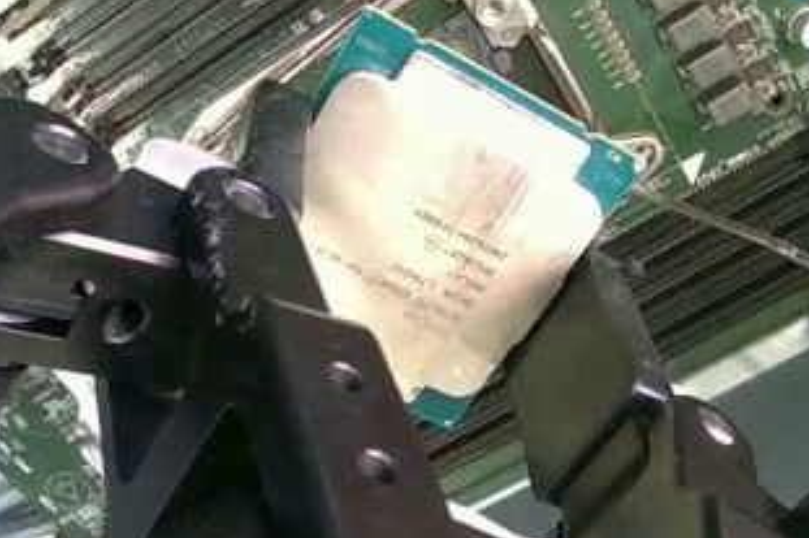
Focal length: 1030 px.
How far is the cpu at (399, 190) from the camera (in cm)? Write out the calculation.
Real size ~ 4.3 cm
Endpoints: (311, 124), (548, 302)
Size in the image = sqrt((548 - 311)**2 + (302 - 124)**2) = 296 px
Distance = focal length * real size / size in the image = 1030 * 4.3 / 296 = 15.0 cm
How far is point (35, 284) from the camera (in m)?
0.102
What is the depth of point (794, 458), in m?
0.238
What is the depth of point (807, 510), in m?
0.113
